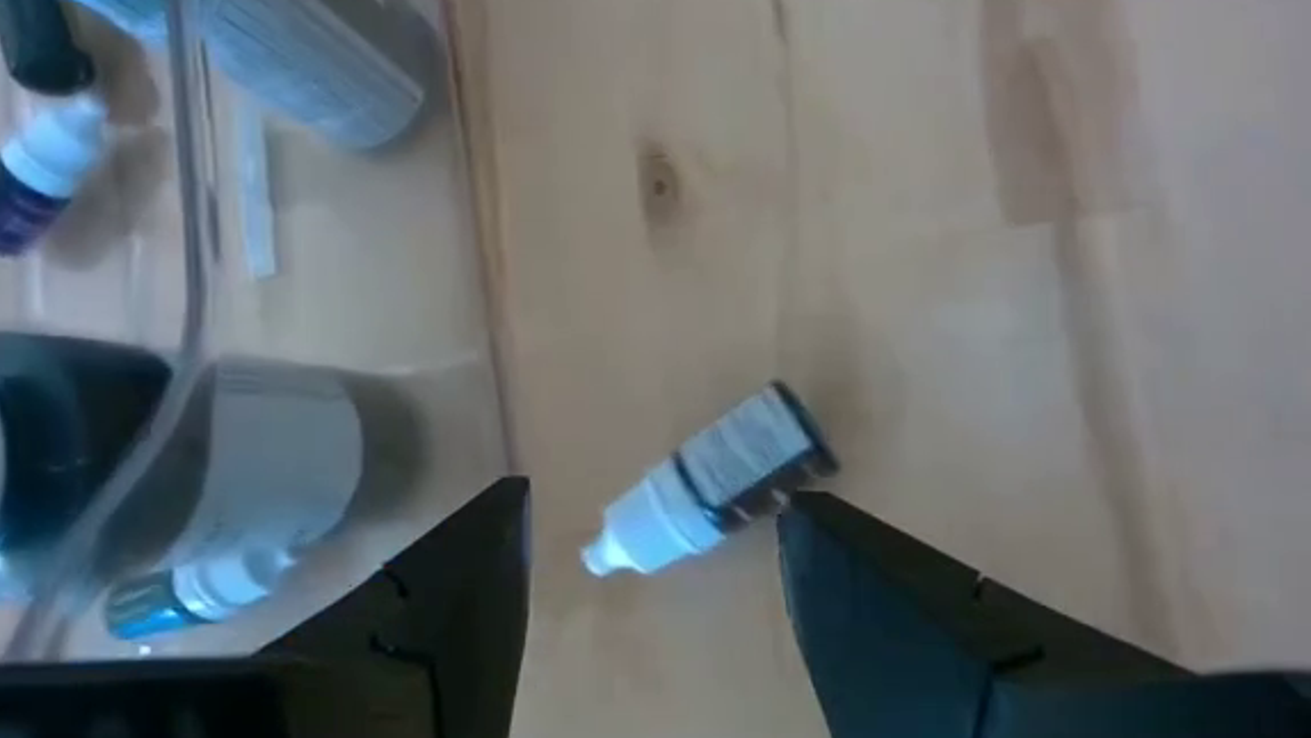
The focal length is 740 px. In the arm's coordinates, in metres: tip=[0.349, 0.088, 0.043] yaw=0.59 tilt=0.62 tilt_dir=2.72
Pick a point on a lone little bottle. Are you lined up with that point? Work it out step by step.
Lone little bottle: at (711, 478)
Where the gripper would land if it went straight down: (691, 513)
Offset right in the picture ≈ 0.004 m
Offset up in the picture ≈ 0.006 m
Picture right, in the arm's axes = (cos(yaw), sin(yaw)) = (cos(0.59), sin(0.59)) = (0.831, 0.556)
Picture up, in the arm's axes = (-sin(yaw), cos(yaw)) = (-0.556, 0.831)
Move = offset right × picture right + offset up × picture up = 0.004 × (0.831, 0.556) + 0.006 × (-0.556, 0.831) = (0.000, 0.007) m
Target = tip + move = (0.349, 0.088) + (0.000, 0.007) = (0.349, 0.095) m
Distance to move = √(0.000² + 0.007²) = 0.007 m
Lined up (within 0.02 m)? 0.007 < 0.02, so yes
